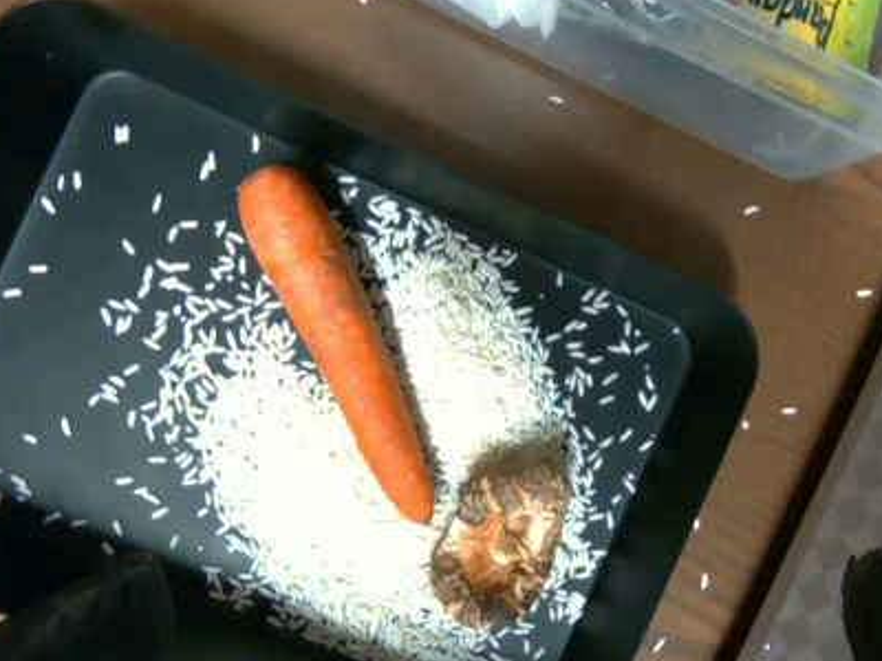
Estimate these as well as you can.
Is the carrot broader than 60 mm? no
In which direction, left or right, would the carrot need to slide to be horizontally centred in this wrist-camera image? right
